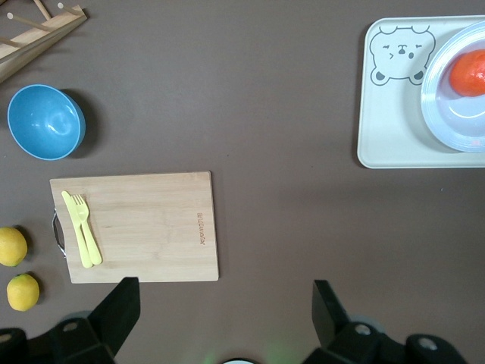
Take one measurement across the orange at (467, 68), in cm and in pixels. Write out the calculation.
True size ~ 7.3 cm
Edges: (467, 53), (467, 95)
Size in pixels = 95 - 53 = 42 px
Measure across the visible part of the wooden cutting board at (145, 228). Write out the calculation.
True size ~ 32.4 cm
Edges: (63, 233), (213, 225)
Size in pixels = sqrt((213 - 63)**2 + (233 - 225)**2) = 150 px
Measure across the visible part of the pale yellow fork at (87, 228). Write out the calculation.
True size ~ 15.4 cm
Edges: (78, 195), (98, 264)
Size in pixels = sqrt((98 - 78)**2 + (264 - 195)**2) = 72 px
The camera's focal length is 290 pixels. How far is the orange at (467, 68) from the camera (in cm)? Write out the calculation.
Distance = focal length * true size / size in pixels = 290 * 7.3 / 42 = 50.4 cm
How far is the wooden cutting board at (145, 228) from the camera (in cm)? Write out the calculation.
Distance = focal length * true size / size in pixels = 290 * 32.4 / 150 = 62.6 cm
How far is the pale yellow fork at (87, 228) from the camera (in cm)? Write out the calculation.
Distance = focal length * true size / size in pixels = 290 * 15.4 / 72 = 62.0 cm
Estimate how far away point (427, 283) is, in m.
0.625
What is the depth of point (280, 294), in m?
0.649
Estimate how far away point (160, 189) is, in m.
0.591
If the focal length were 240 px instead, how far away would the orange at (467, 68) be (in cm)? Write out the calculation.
Distance = focal length * true size / size in pixels = 240 * 7.3 / 42 = 41.7 cm
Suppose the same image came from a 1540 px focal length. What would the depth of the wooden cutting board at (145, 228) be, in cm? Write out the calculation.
Distance = focal length * true size / size in pixels = 1540 * 32.4 / 150 = 332.6 cm
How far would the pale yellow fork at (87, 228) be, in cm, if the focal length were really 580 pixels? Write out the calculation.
Distance = focal length * true size / size in pixels = 580 * 15.4 / 72 = 124.1 cm
